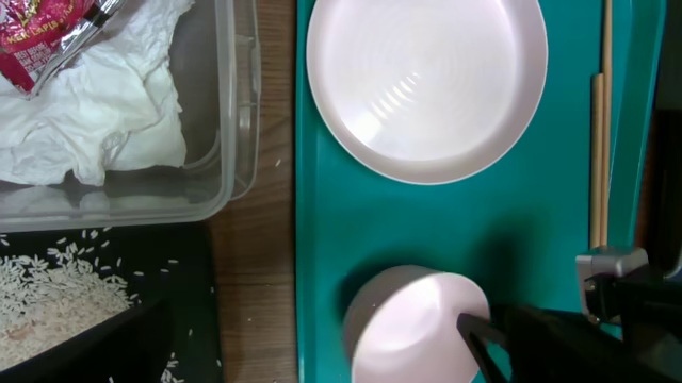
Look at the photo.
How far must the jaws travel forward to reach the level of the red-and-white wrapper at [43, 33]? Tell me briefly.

Approximately 156 millimetres.

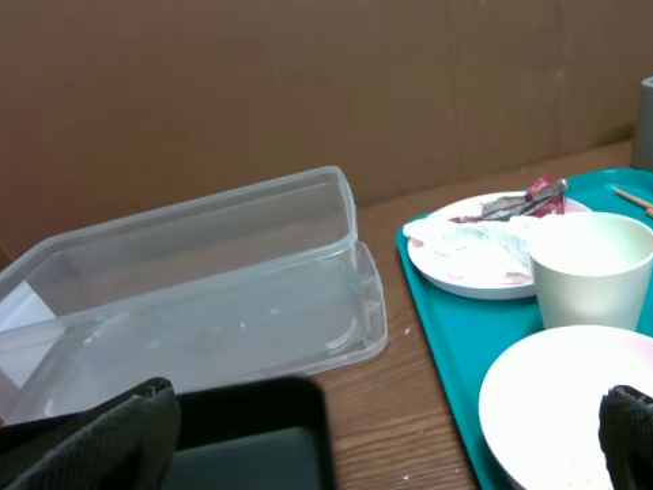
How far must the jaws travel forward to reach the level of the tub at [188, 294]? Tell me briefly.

Approximately 193 millimetres.

